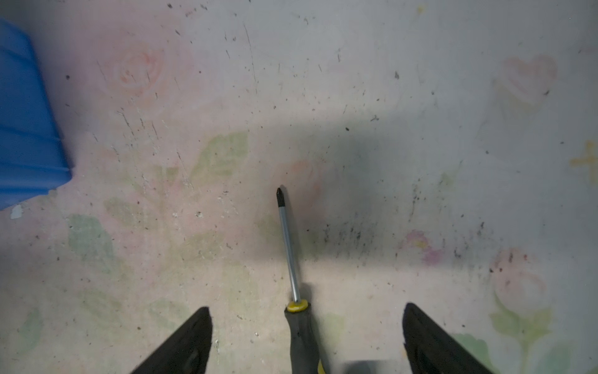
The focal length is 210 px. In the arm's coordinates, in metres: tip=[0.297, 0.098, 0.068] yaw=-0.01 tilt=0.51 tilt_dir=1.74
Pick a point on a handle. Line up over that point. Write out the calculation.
Handle: at (301, 329)
Where the gripper would land: (308, 272)
Error right in the picture ≈ -0.004 m
Error up in the picture ≈ -0.031 m
Picture right, in the arm's axes = (cos(yaw), sin(yaw)) = (cos(-0.01), sin(-0.01)) = (1.000, -0.010)
Picture up, in the arm's axes = (-sin(yaw), cos(yaw)) = (0.010, 1.000)
Move = error right * picture right + error up * picture up = -0.004 * (1.000, -0.010) + (-0.031) * (0.010, 1.000) = (-0.004, -0.031) m
Goal = tip + move = (0.297, 0.098) + (-0.004, -0.031) = (0.293, 0.067) m
Length of the move = sqrt((-0.004)^2 + (-0.031)^2) = 0.031 m
Lined up before moving (within 0.02 m)? 0.031 >= 0.02, so no
